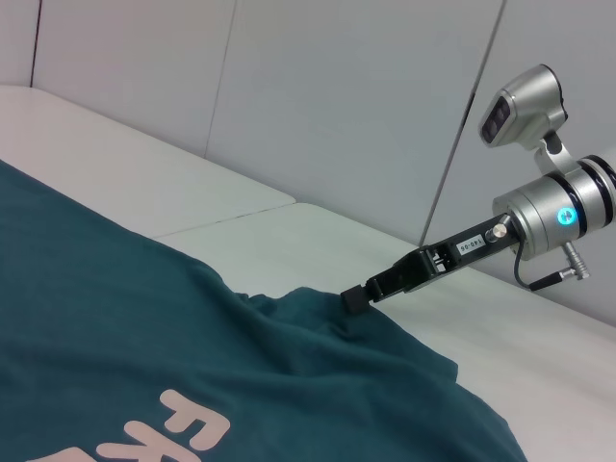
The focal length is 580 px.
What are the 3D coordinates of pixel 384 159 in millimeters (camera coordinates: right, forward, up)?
(116, 817, 106)

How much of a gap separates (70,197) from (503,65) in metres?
0.532

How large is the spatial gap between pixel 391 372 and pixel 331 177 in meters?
0.472

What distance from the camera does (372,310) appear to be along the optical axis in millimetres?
500

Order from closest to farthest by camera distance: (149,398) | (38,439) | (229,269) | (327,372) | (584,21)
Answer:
(38,439), (149,398), (327,372), (229,269), (584,21)

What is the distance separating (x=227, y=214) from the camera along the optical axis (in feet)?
2.354

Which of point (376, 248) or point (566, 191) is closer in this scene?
point (566, 191)

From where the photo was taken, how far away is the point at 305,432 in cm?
35.8

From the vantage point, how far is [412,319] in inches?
22.48

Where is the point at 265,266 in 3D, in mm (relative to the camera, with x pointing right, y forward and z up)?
(-37, 595, -31)

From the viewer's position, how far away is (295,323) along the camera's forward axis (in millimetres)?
467

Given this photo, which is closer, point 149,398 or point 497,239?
point 149,398

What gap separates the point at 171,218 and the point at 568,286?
0.493 meters

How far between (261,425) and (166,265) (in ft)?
0.714

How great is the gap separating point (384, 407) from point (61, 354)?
0.210m

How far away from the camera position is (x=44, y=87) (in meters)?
1.062

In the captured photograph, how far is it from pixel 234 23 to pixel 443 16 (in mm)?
314

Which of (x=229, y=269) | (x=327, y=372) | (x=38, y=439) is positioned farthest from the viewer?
(x=229, y=269)

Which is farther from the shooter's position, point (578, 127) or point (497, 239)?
point (578, 127)

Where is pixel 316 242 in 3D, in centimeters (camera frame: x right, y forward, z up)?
(1.8, 70.8, -0.8)

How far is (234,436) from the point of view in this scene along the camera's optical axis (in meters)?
0.338

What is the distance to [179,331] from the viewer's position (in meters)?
0.418

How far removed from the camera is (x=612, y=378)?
568 millimetres
